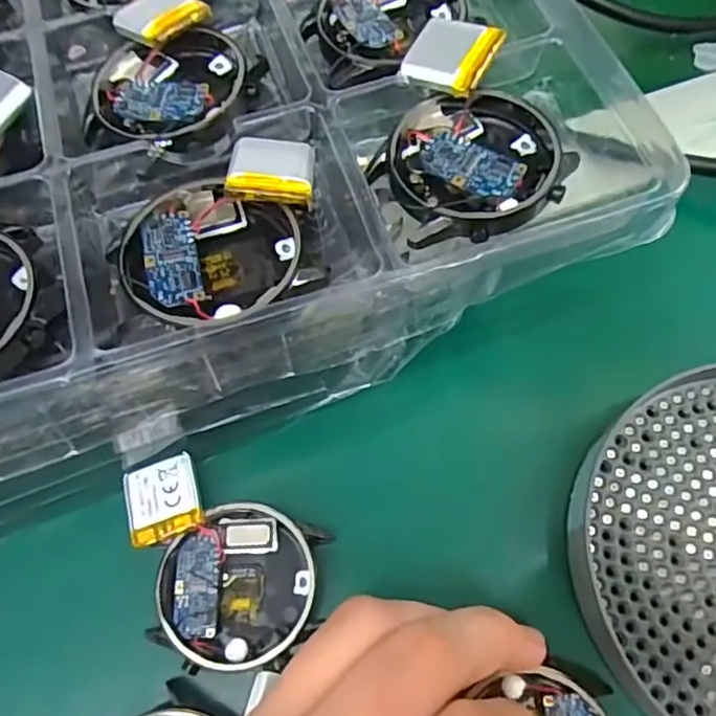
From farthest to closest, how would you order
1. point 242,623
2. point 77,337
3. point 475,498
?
1. point 475,498
2. point 242,623
3. point 77,337

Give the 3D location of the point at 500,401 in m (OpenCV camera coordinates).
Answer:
(0.049, 0.015, 0.214)

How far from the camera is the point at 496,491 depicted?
0.204 metres

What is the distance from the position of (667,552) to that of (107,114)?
0.205 m

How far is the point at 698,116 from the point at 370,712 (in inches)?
10.05

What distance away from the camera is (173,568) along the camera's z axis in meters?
0.182

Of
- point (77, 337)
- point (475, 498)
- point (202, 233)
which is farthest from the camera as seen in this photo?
point (475, 498)

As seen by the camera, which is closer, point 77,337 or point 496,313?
point 77,337

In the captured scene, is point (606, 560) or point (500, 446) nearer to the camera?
point (606, 560)

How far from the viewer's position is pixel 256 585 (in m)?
0.186

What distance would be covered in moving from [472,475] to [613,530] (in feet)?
0.148

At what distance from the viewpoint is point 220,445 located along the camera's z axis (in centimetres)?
19.7

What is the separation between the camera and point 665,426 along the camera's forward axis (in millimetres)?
197

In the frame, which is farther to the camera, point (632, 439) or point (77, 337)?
point (632, 439)

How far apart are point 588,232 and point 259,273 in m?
0.088

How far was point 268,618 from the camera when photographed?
7.16 inches

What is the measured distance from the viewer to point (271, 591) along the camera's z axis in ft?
0.608

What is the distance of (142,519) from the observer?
0.183 metres

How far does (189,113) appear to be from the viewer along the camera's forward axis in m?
0.173

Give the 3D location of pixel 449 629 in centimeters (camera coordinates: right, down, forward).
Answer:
(2.1, 6.2, 14.2)

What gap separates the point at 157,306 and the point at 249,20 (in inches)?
4.47

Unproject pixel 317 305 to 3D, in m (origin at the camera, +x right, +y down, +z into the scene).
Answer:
(-0.010, -0.013, 0.157)

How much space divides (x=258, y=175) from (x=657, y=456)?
0.474 ft
